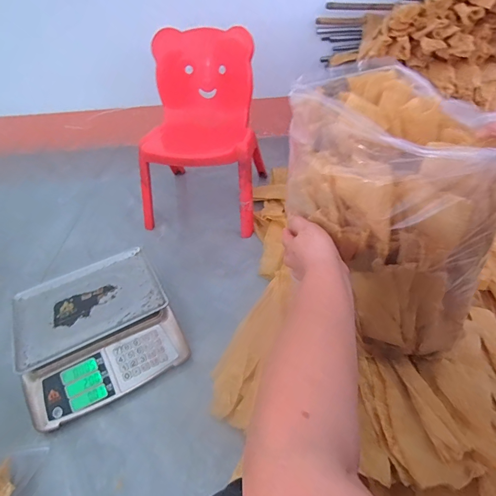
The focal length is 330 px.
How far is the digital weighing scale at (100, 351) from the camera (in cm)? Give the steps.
Opposite edges: (15, 371), (169, 305)
True size ≈ 40.9 cm
Size in pixels = √((169 − 15)² + (371 − 305)²) = 168 px
Depth = focal length × true size ÷ size in pixels = 330 × 40.9 ÷ 168 = 80.3 cm
